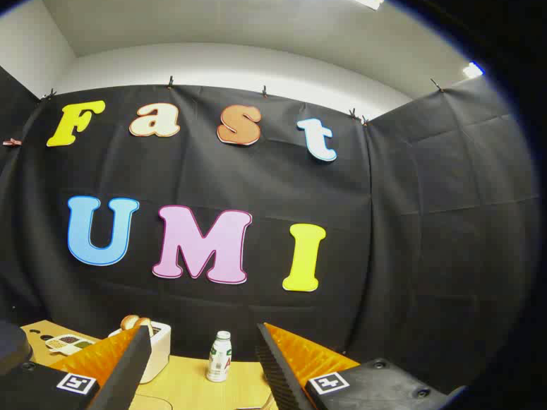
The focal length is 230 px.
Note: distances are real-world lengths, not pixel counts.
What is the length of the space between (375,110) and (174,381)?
229.4 centimetres

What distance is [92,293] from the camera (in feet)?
1.940

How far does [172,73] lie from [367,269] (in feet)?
5.646

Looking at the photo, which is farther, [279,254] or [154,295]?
[279,254]

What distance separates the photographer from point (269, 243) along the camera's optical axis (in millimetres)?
889

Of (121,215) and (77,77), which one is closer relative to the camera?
(121,215)

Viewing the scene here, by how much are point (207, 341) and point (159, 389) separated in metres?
0.348

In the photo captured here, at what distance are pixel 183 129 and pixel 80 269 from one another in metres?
0.827

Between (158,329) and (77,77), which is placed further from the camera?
(77,77)

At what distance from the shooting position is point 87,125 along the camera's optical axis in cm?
77.7

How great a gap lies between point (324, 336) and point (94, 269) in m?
1.024

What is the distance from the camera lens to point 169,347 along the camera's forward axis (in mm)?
522

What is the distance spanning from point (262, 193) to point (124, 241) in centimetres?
59.6

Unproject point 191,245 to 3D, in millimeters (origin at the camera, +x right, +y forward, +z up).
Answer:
(-300, 790, -170)

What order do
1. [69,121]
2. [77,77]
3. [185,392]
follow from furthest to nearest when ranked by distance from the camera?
[77,77] → [69,121] → [185,392]

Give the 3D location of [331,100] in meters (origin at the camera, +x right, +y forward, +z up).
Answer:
(0.500, 1.541, 0.889)

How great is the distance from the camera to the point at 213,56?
1375mm

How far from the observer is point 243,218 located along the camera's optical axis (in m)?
0.885

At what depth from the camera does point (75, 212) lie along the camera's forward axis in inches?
25.54

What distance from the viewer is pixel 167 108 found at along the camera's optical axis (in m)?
0.950

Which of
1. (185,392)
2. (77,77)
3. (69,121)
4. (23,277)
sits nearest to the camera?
(185,392)

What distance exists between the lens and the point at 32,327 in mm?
345

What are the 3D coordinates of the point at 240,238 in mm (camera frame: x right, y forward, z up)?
(-125, 857, -147)
